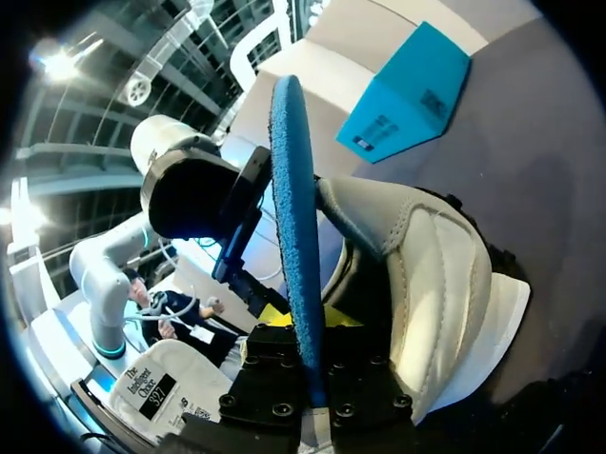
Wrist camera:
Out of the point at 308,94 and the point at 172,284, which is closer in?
point at 308,94
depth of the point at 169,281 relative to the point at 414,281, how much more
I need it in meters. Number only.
2.71
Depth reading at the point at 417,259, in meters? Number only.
0.06
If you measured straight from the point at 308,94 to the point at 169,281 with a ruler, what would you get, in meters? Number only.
3.34
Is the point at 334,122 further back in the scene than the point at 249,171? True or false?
True
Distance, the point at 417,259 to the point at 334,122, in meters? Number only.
1.71
